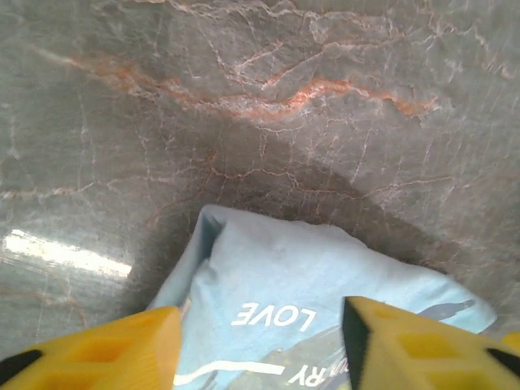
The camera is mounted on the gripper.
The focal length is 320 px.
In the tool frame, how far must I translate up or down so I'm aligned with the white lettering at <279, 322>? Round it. 0.05 m down
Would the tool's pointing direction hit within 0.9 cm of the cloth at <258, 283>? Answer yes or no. no
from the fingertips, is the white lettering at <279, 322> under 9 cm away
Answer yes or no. yes
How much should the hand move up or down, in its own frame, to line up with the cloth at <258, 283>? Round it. 0.02 m down
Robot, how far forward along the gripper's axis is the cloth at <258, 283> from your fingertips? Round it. 0.04 m
